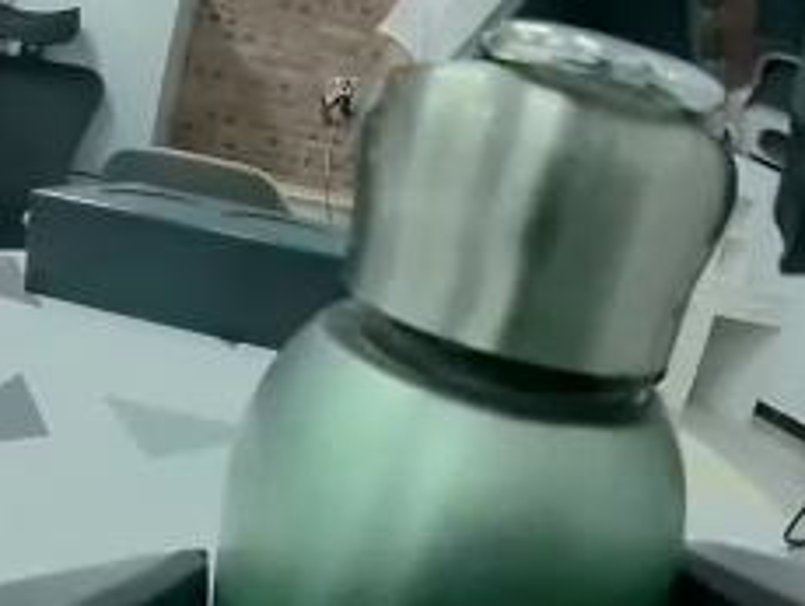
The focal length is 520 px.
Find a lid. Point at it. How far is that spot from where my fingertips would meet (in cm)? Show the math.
Where the fingertips would meet: at (466, 535), depth ≈ 11.0 cm
Lid: at (540, 187), depth ≈ 7.0 cm
Ahead = object depth - fingertip depth = 7.0 - 11.0 = -4.0 cm
Right of the fingertips ≈ 0.7 cm
Down from the fingertips ≈ -6.8 cm
Total distance = sqrt(ahead^2 + right^2 + down^2) = sqrt((-4.0)^2 + 0.7^2 + (-6.8)^2) = 7.9 cm
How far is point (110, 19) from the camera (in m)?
1.361
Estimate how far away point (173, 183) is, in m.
0.794
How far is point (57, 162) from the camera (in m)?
1.300
